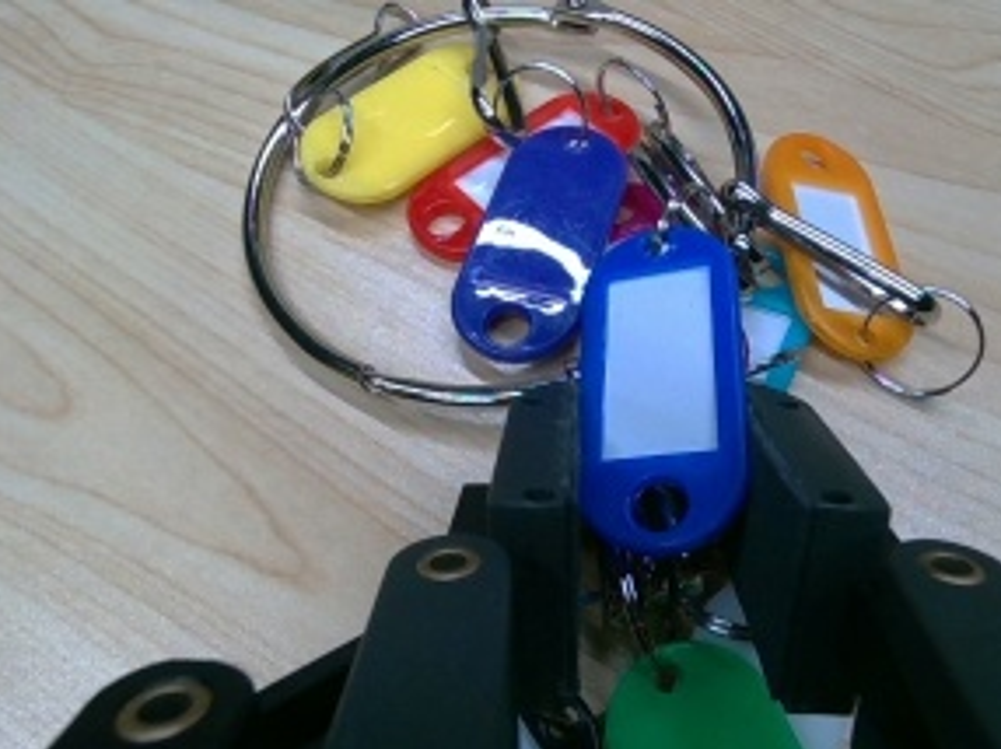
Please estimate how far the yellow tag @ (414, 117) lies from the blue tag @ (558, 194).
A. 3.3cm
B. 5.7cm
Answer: A
